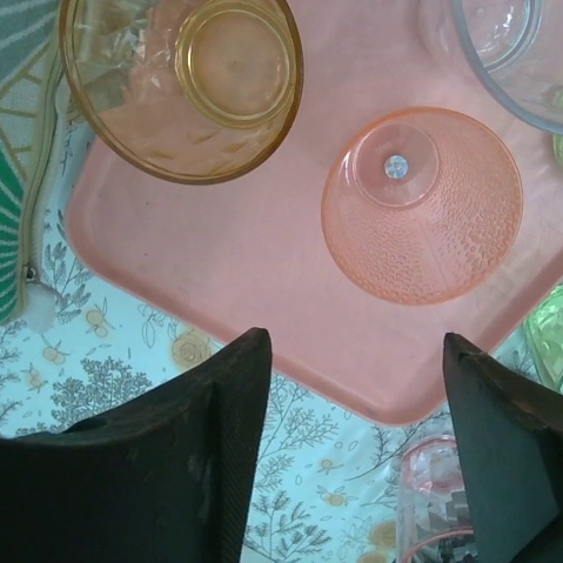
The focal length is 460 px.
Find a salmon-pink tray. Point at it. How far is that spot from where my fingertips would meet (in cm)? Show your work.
Where the fingertips would meet: at (355, 340), depth ≈ 14.9 cm
Salmon-pink tray: at (232, 257), depth ≈ 28.7 cm
Forward = object depth − fingertip depth = 28.7 − 14.9 = 13.8 cm
Right of the fingertips ≈ -7.6 cm
Down from the fingertips ≈ -3.4 cm
Distance = √(forward² + right² + down²) = √(13.8² + (-7.6)² + (-3.4)²) = 16.1 cm
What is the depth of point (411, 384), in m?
0.330
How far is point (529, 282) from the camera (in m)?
0.295
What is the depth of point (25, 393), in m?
0.335
